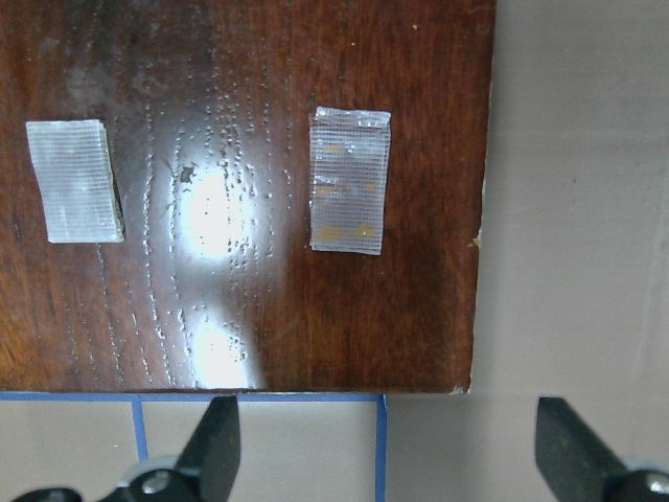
<question>Has the spot at <213, 407> got more than 20 cm of space between it and the camera? Answer yes or no.</question>
<answer>No</answer>
<question>Is it the spot at <594, 463> or the spot at <350, 209> that's closer to the camera?</question>
<answer>spot at <594, 463></answer>
<question>Between the spot at <594, 463> and the spot at <89, 150>, what's the distance in centimetres? Digits only.</question>
<answer>21.0</answer>
<question>Is it more than 8.9 cm from the camera to the spot at <461, 137>? Answer yes or no.</question>
<answer>Yes</answer>
